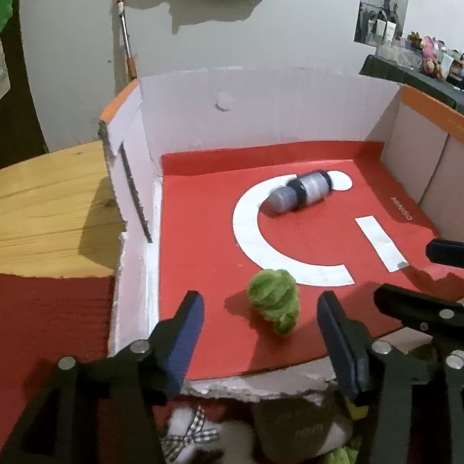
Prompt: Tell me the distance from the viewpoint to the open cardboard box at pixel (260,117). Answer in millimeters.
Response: Approximately 225 millimeters.

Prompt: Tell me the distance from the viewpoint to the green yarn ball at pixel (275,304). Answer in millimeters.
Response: Approximately 130 millimeters.

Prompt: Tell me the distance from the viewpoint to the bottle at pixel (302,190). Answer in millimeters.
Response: Approximately 207 millimeters.

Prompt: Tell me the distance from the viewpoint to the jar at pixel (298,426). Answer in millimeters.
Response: Approximately 96 millimeters.

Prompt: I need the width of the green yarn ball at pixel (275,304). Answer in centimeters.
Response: Approximately 3.4 centimeters.

